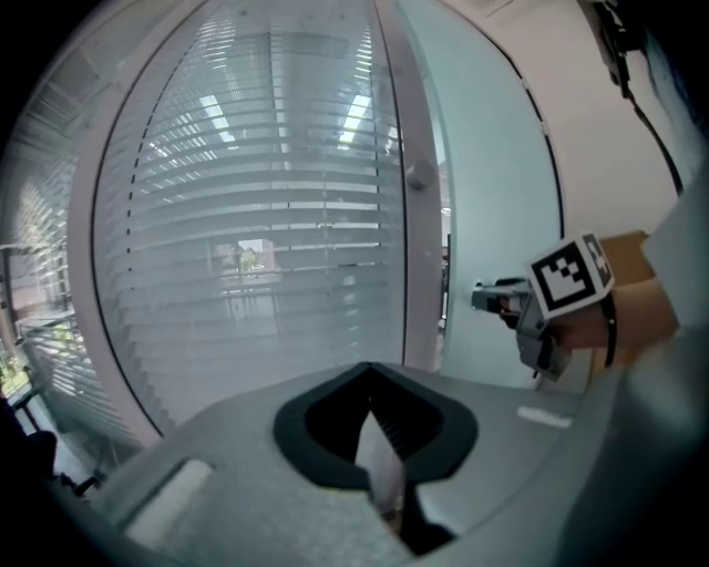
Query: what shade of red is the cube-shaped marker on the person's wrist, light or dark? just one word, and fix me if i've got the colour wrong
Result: white
Query: I'd like the distance from the camera to the round knob at (418, 174). I need it in millimeters.
Result: 152 mm.
Query: What's the z-distance of the point at (386, 250) from the camera (millimeters)?
Result: 175 mm.
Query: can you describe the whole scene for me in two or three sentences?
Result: it's a fisheye view of an indoor space, with a tall glass panel in a pale frame and horizontal blinds, plus a pale blue-green panel beside it. on the right, an arm with a marker cube at the wrist reaches a gripper-like device toward the blue-green panel. a grey body with a black-rimmed opening fills the bottom of the view.
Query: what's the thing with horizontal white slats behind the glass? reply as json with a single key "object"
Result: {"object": "window blinds"}
